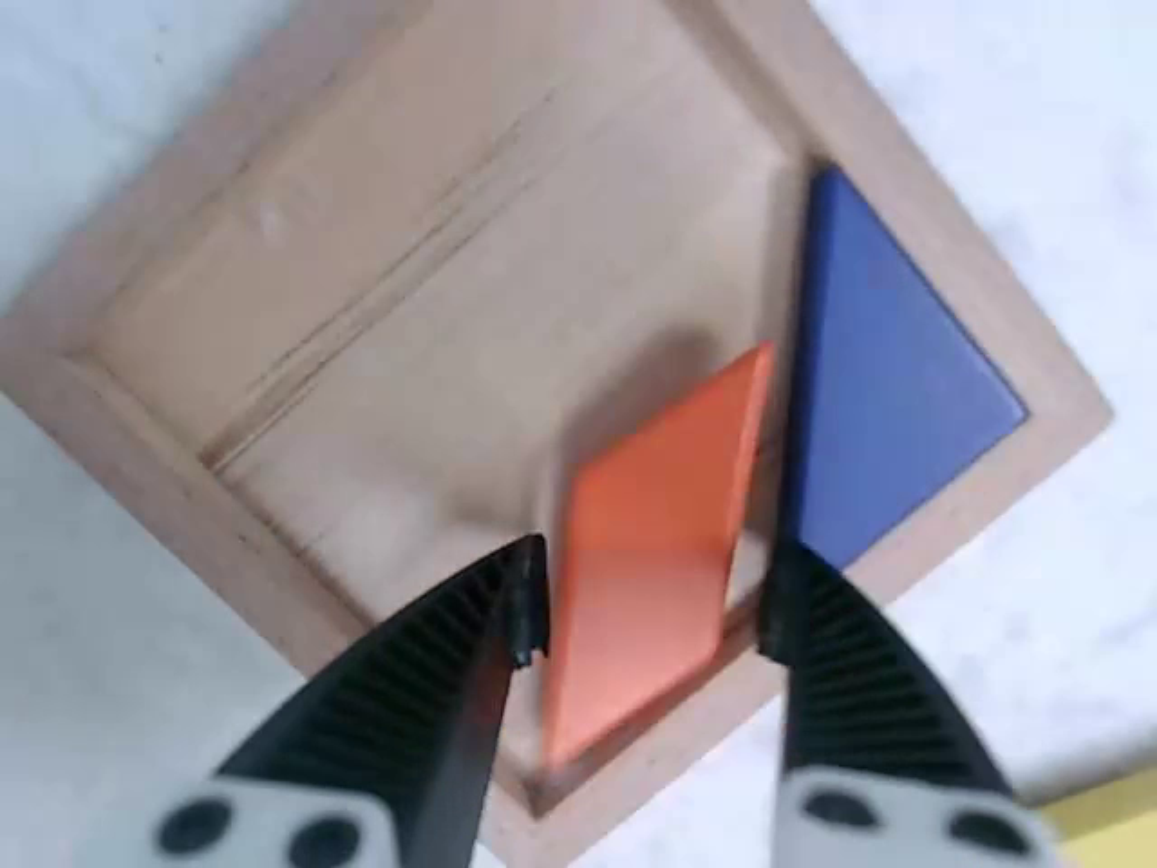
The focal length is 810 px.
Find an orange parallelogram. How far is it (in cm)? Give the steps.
Pixel: (657, 505)
Edges: (566, 539), (729, 570)
Apparent size = sqrt((729 - 566)^2 + (570 - 539)^2) = 166 px
Real size: about 2.6 cm
Depth = focal length * real size / apparent size = 810 * 2.6 / 166 = 12.7 cm
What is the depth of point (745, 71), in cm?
11.6
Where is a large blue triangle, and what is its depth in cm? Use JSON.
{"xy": [901, 402], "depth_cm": 12.6}
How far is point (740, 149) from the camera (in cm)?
11.9
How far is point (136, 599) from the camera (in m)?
0.13
